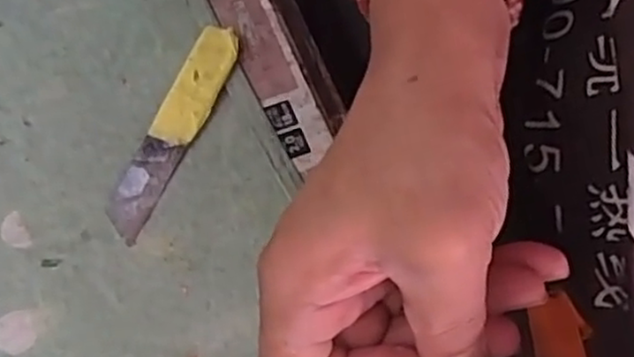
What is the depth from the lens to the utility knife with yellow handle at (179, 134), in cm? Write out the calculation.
Edge pixels: (230, 30), (118, 233)
Real span across the line of sight ≈ 10.1 cm
Span in pixels = √((230 - 118)² + (233 - 30)²) = 232 px
Focal length ≈ 690 px
Depth = focal length × real span / span in pixels = 690 × 10.1 / 232 = 30.0 cm
